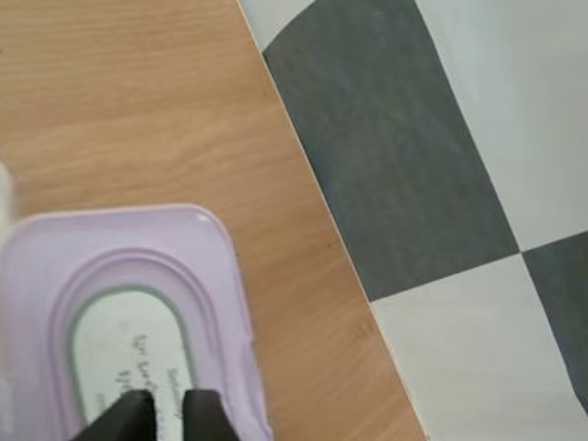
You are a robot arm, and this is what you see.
How far off is the point at (217,30) from whoever took this picture? Reply in plain English.
Answer: The camera is 308 millimetres from the point at (217,30).
Quick one: depth of the point at (334,348)? Reply in plain English.
Answer: About 285 millimetres.
What distance is there between the point at (175,48) and the point at (217,30)? Reply in plain English.
Answer: That's roughly 32 millimetres.
How far does the camera sit from the point at (496,140)? Reply in plain English.
Answer: I'd estimate 258 millimetres.
Can you measure the point at (334,348) to the point at (415,198)? Reply in plain English.
Answer: It comes to 83 millimetres.
How much distance separates the camera from the point at (175,48)? Reply in plain English.
Answer: The point at (175,48) sits about 287 millimetres away.
